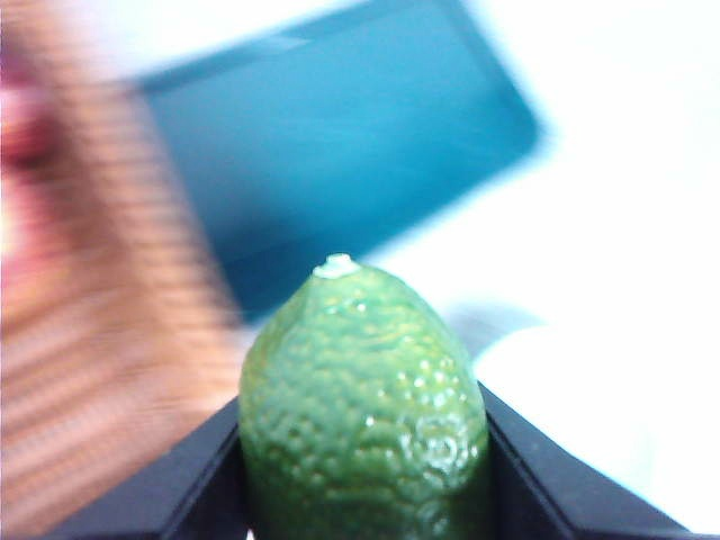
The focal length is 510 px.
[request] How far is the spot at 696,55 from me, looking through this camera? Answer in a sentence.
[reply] The spot at 696,55 has a depth from the camera of 42.9 centimetres.
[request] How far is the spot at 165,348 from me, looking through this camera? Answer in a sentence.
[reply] The spot at 165,348 has a depth from the camera of 26.3 centimetres.
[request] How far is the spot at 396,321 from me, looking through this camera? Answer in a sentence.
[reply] The spot at 396,321 has a depth from the camera of 9.9 centimetres.
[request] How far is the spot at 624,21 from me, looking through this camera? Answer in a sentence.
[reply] The spot at 624,21 has a depth from the camera of 41.8 centimetres.
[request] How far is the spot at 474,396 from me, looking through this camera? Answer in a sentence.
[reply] The spot at 474,396 has a depth from the camera of 9.9 centimetres.
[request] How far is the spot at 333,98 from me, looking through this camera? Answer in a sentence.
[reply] The spot at 333,98 has a depth from the camera of 33.6 centimetres.
